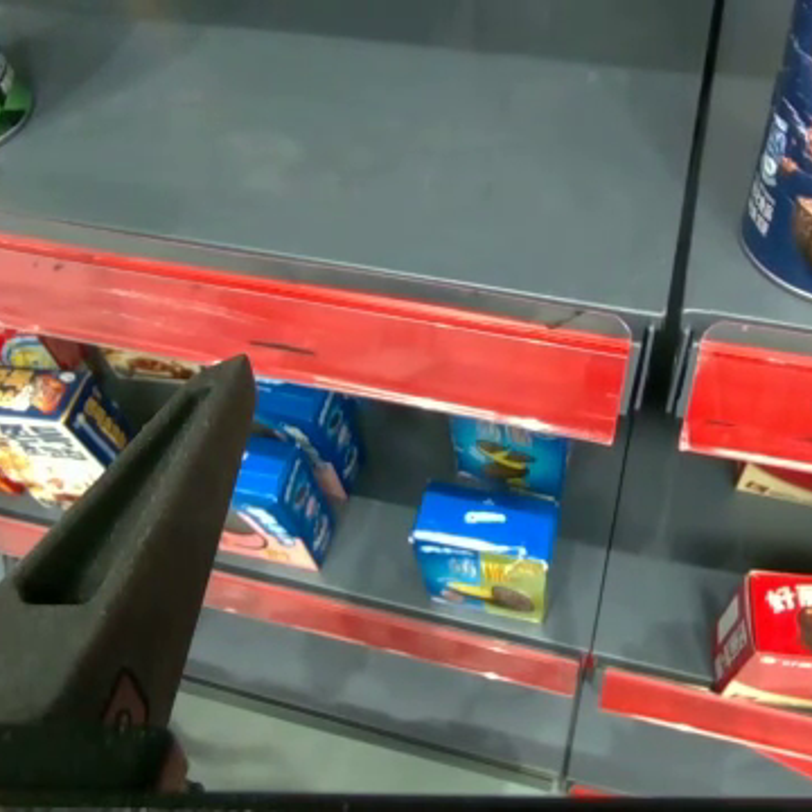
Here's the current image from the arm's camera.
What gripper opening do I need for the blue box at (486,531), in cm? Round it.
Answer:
10 cm
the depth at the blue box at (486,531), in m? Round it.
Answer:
0.51 m
